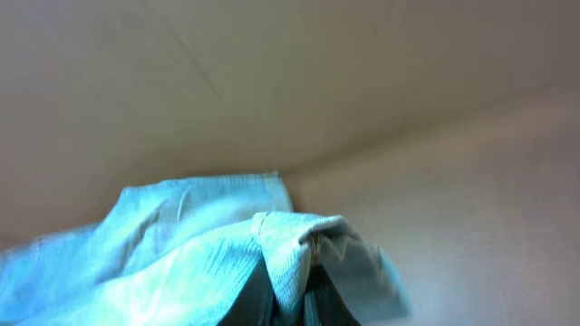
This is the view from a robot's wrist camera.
> In this image, which is closer: the surface at x=440, y=272 or the surface at x=380, y=105?
The surface at x=440, y=272.
> How far is the surface at x=219, y=79 from where the picture was taken in cm?
49.0 centimeters.
> From the camera, how far is the surface at x=153, y=50 in cm?
44.4 centimeters.
> Please report the distance between the lens and the surface at x=195, y=89. (in cm)
50.1 centimeters.
